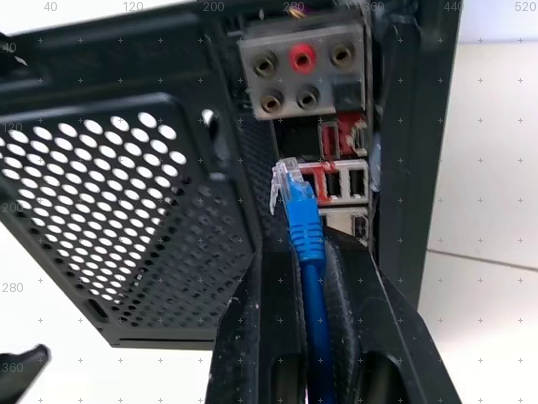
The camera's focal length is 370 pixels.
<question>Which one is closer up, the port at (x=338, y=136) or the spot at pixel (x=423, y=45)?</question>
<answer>The spot at pixel (x=423, y=45) is nearer the lens.</answer>
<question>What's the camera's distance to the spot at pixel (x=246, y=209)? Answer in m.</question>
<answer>About 0.150 m from the camera.</answer>
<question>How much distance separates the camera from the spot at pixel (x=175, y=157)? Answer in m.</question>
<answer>0.136 m, roughly.</answer>
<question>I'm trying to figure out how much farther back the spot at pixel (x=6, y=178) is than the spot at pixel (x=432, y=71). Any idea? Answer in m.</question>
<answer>0.042 m behind.</answer>
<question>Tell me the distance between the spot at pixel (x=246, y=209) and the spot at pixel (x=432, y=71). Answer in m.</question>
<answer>Roughly 0.081 m in a straight line.</answer>
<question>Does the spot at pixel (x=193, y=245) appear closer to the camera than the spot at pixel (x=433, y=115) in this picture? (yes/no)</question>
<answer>No</answer>
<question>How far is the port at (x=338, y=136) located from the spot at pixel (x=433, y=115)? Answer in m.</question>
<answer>Looks like 0.031 m.</answer>
